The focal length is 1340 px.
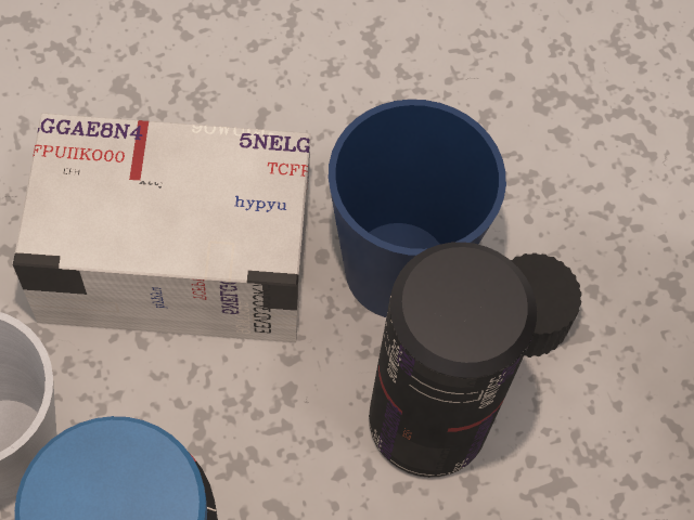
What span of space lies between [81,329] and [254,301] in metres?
0.09

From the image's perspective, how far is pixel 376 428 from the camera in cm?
57.5

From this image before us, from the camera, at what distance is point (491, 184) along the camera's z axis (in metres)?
0.56

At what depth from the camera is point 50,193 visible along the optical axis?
570 mm

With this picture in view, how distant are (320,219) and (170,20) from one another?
137 millimetres

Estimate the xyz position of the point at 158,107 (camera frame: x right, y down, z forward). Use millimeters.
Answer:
(-93, -76, 665)

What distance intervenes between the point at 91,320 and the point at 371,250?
5.61 inches

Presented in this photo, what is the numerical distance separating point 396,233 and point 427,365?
170 millimetres

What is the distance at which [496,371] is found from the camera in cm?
47.4

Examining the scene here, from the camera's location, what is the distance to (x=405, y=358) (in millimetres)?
483

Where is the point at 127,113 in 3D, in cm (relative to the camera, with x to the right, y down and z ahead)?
(-10.9, -7.3, 66.3)

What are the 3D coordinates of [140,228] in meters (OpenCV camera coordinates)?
(-0.087, -0.013, 0.565)

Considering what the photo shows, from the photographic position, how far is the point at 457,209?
605 millimetres

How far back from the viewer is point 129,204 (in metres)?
0.57

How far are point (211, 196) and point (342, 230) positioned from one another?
0.194 feet

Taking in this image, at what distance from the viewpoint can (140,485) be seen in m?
0.44

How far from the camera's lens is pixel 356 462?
1.943 ft
